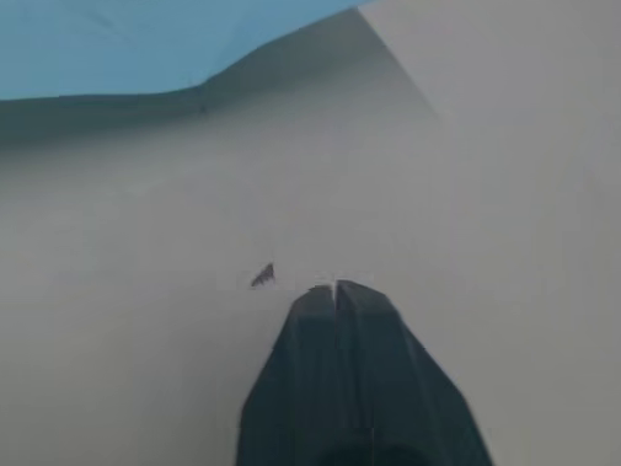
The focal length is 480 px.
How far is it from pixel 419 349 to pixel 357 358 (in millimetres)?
10

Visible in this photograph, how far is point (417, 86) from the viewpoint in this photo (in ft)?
0.477

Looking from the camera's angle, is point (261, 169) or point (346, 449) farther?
point (261, 169)

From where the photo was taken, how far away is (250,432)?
6.2cm

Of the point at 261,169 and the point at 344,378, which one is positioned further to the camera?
the point at 261,169

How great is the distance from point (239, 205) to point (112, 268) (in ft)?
0.101

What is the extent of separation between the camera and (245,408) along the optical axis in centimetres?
6.6

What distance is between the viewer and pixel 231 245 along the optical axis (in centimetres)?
10.6

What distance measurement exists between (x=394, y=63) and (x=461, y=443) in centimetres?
11.6

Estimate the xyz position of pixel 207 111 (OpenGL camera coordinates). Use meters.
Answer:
(-0.025, 0.030, -0.118)

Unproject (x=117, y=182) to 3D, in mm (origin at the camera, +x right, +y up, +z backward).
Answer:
(-42, 11, -104)

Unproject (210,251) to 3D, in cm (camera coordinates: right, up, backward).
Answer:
(-2.2, -0.4, -10.4)

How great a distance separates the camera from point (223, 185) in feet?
0.365

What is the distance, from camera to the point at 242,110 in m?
0.121

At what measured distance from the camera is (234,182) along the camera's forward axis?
0.369ft

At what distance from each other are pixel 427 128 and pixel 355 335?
0.086 meters

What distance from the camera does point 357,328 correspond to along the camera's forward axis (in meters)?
0.073

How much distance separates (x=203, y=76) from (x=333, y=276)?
0.171 feet

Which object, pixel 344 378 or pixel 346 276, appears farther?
pixel 346 276

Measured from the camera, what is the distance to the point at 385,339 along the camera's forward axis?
0.233 feet
